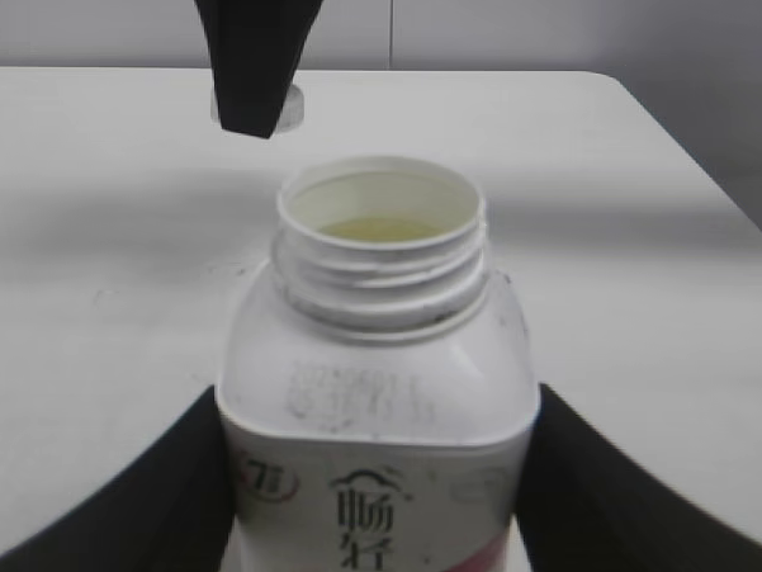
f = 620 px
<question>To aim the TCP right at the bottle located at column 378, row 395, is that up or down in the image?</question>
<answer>up</answer>
